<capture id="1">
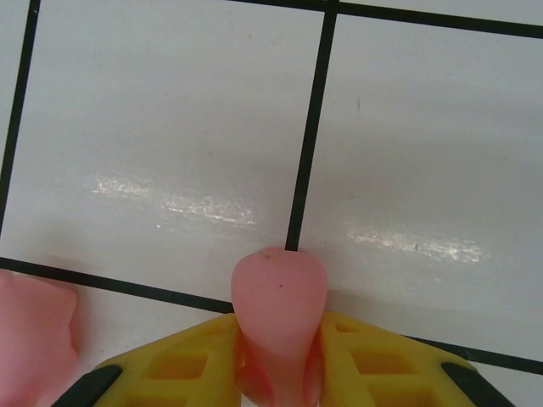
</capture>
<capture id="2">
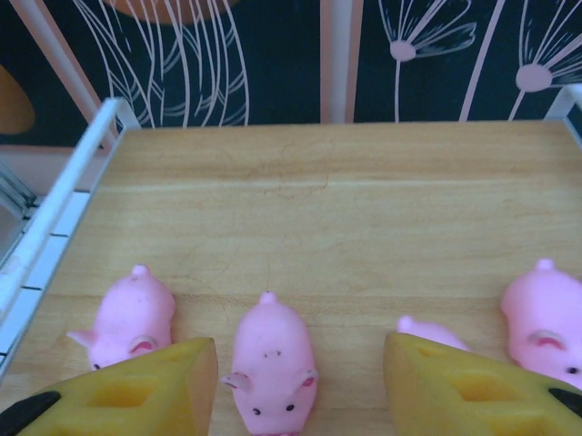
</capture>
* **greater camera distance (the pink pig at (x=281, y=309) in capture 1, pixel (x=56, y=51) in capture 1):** pixel (x=56, y=51) in capture 1
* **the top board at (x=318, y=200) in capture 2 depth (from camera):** 0.20 m
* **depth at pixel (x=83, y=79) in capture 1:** 0.11 m
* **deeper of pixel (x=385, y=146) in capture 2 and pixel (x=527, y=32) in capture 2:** pixel (x=527, y=32) in capture 2
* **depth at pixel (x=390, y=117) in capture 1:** 0.10 m
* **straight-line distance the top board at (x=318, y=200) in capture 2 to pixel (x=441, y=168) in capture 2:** 0.07 m
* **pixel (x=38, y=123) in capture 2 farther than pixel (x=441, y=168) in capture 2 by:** 0.34 m
